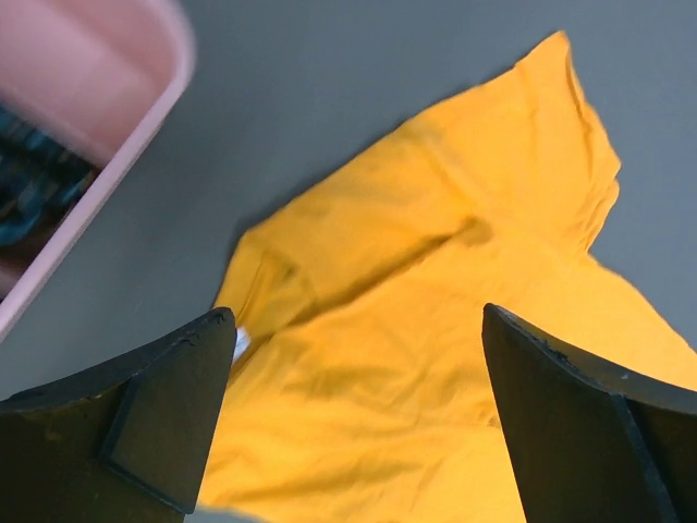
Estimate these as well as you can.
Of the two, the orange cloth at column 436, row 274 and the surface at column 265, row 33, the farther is the orange cloth at column 436, row 274.
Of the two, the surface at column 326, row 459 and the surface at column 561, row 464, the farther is the surface at column 326, row 459.
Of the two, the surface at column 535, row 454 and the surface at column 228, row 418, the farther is the surface at column 228, row 418.
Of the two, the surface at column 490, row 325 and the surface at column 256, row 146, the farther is the surface at column 256, row 146.
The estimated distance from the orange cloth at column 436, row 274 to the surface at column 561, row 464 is 227 mm.
